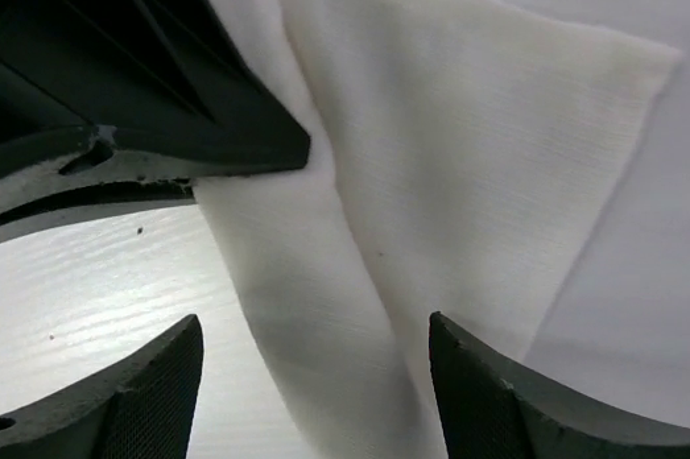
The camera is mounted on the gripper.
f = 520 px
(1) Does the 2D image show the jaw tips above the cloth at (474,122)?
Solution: No
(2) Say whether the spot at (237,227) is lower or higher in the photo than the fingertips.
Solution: Higher
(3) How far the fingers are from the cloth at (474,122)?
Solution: About 2.9 inches
